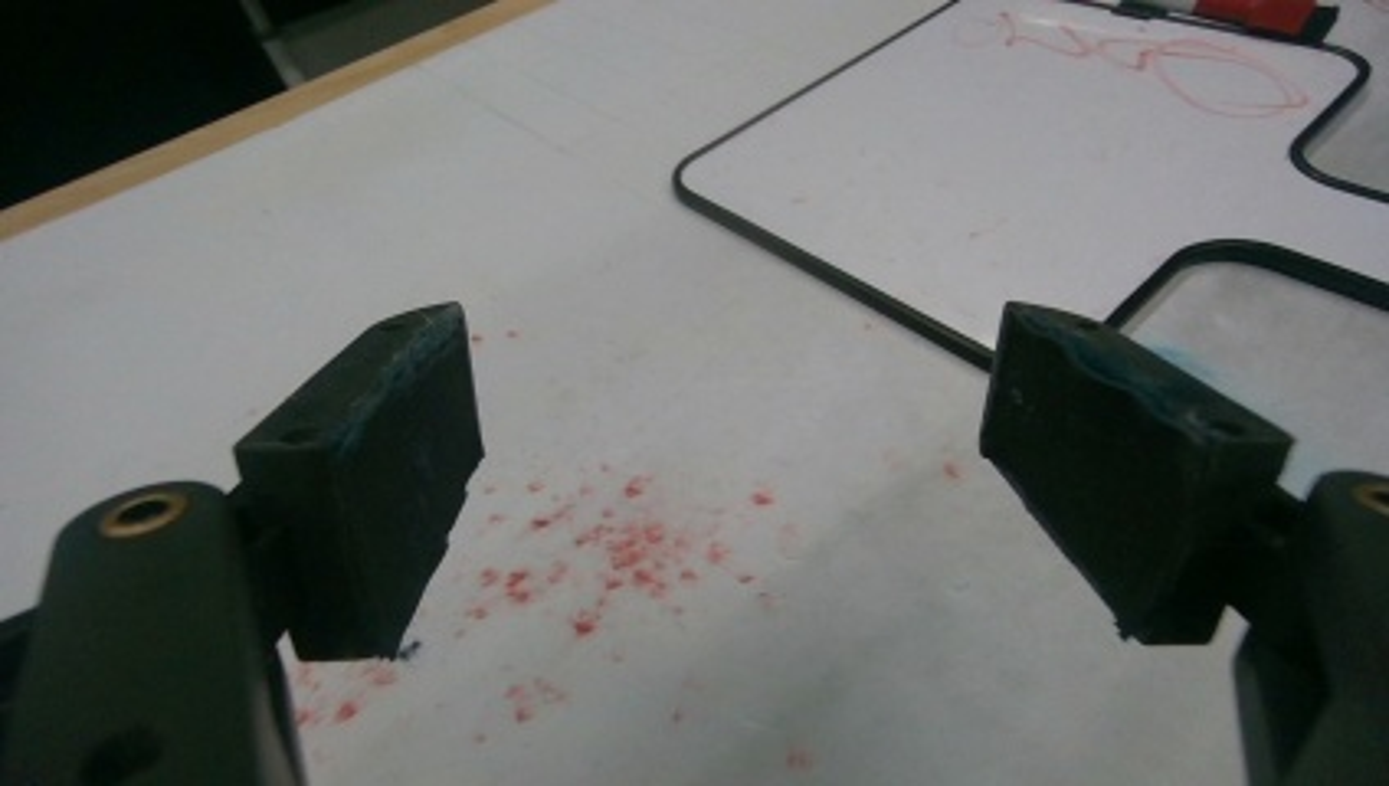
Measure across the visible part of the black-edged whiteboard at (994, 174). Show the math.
True span: about 20.4 cm
Edge pixels: (731, 227), (1338, 106)
Span in the image = sqrt((1338 - 731)^2 + (227 - 106)^2) = 619 px
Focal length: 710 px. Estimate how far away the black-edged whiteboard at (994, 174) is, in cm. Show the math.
Distance = focal length * true span / span in the image = 710 * 20.4 / 619 = 23.4 cm
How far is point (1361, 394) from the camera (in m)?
0.166
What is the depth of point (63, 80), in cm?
132.3
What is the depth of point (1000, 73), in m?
0.280
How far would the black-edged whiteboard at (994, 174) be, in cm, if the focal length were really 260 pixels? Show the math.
Distance = focal length * true span / span in the image = 260 * 20.4 / 619 = 8.6 cm
